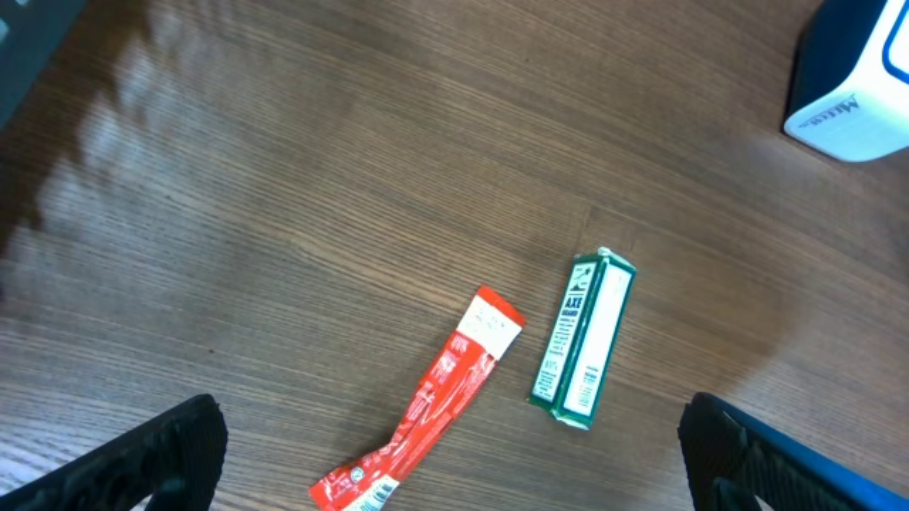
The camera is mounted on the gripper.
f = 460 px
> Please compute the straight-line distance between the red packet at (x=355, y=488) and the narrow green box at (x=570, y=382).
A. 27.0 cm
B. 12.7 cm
B.
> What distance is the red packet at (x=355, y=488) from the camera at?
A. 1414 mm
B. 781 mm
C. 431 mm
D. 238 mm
D.
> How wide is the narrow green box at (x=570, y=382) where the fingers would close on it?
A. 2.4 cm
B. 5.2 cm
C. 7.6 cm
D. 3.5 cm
D.
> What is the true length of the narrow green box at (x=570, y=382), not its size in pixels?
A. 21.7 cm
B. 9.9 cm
B.
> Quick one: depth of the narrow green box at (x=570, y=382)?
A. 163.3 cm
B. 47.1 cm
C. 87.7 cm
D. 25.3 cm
D.
